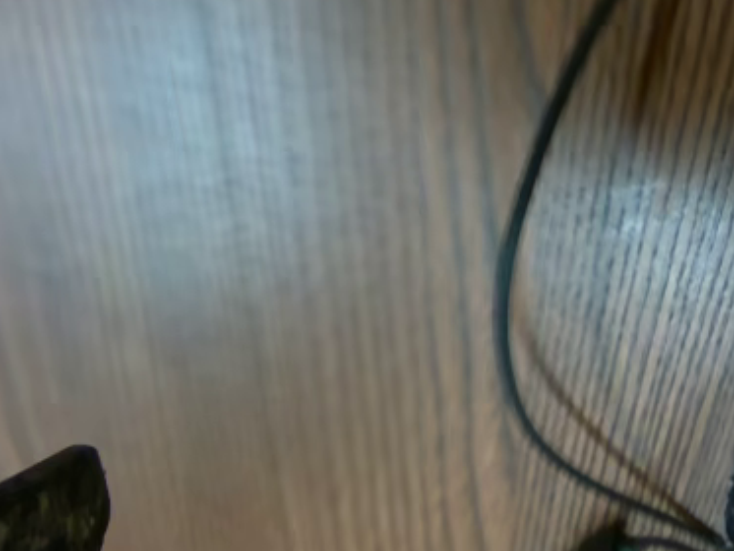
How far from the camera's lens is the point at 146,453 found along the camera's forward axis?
249mm

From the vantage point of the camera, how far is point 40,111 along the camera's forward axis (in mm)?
192

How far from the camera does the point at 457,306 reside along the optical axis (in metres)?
0.18

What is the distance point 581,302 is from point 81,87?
150 mm

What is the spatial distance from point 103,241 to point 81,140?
32 mm

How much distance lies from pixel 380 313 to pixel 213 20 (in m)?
0.09

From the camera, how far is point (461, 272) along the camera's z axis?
0.17 meters

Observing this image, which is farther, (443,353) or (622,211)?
(443,353)

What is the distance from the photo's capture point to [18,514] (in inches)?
3.10

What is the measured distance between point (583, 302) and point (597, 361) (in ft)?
0.06

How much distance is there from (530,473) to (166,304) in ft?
0.42

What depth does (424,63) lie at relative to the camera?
0.15 m

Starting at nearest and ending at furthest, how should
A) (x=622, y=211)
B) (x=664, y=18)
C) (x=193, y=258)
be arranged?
(x=664, y=18)
(x=622, y=211)
(x=193, y=258)

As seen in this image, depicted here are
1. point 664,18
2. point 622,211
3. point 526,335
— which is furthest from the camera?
point 526,335

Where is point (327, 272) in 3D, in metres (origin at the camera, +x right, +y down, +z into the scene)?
(-0.011, -0.001, 0.186)

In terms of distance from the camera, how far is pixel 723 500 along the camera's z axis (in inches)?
7.11

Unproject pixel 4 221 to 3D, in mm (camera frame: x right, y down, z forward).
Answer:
(-117, -18, 216)

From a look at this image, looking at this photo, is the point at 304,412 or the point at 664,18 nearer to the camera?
the point at 664,18

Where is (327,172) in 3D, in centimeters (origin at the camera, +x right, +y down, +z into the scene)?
(-1.0, -2.8, 17.1)

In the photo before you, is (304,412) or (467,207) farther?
(304,412)

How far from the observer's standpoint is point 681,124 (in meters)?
0.14

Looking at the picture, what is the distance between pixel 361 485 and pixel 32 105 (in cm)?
15.7

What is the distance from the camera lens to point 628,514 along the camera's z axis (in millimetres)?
194
